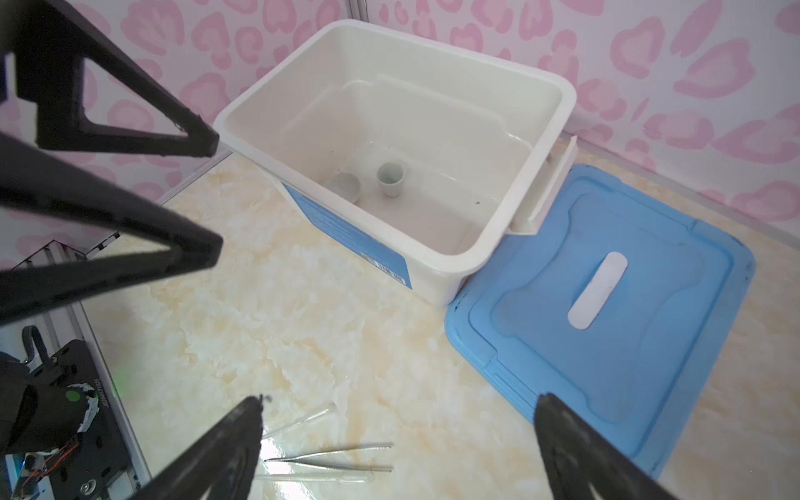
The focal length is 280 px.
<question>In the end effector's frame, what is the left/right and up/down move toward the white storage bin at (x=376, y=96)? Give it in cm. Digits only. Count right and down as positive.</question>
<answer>(-2.7, -9.2)</answer>
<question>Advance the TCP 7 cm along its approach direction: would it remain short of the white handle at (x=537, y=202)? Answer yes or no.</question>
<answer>Yes.</answer>
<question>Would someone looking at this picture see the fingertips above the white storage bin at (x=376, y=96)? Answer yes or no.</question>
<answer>No.</answer>
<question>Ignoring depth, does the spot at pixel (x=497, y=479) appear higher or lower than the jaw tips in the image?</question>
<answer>Lower.</answer>
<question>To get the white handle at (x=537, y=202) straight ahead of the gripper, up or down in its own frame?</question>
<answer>up</answer>
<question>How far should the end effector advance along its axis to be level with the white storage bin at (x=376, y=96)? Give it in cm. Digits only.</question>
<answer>42.1</answer>
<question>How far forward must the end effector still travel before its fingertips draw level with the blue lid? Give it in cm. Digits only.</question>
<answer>15.0</answer>
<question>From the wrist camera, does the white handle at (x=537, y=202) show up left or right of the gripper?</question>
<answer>right</answer>
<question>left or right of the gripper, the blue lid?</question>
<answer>right</answer>
